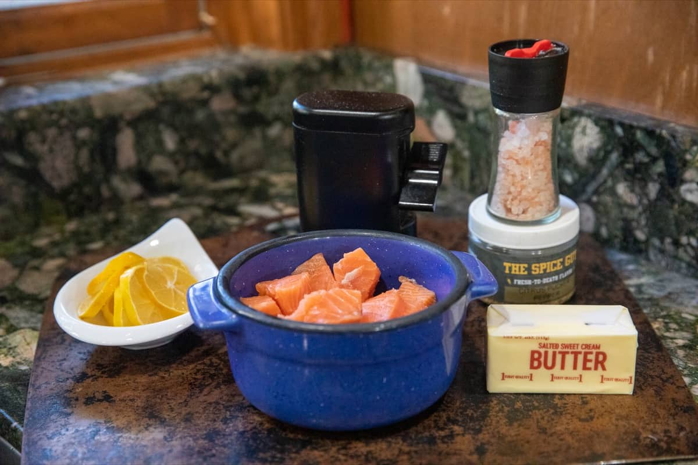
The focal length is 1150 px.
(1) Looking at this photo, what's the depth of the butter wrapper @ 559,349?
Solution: 64.5 cm
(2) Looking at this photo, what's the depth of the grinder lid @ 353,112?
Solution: 72.1 cm
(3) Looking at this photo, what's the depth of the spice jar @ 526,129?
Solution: 71.7 cm
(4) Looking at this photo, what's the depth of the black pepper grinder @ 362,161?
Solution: 73.2 cm
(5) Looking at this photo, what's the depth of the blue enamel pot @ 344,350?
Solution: 60.0 cm
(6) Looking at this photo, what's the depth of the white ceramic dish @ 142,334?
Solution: 68.8 cm
